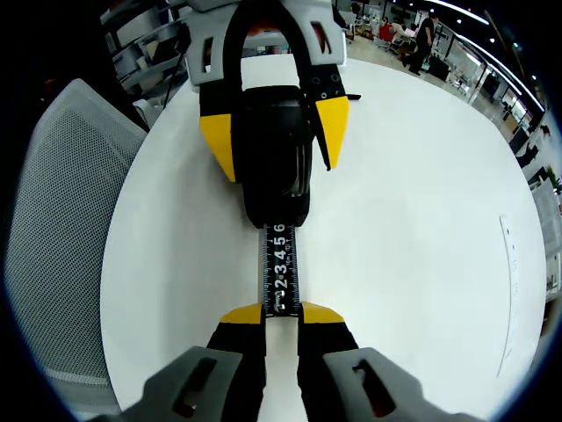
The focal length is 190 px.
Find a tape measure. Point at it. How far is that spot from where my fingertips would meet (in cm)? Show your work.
Where the fingertips would meet: pixel (289, 302), depth ≈ 12.5 cm
Tape measure: pixel (282, 301), depth ≈ 10.8 cm
Forward = object depth − fingertip depth = 10.8 − 12.5 = -1.7 cm
Right of the fingertips ≈ -0.5 cm
Down from the fingertips ≈ -1.0 cm
Total distance = √(forward² + right² + down²) = √((-1.7)² + (-0.5)² + (-1.0)²) = 2.0 cm
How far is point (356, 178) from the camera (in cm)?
16.6
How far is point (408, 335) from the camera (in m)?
0.11
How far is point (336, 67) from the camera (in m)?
0.08
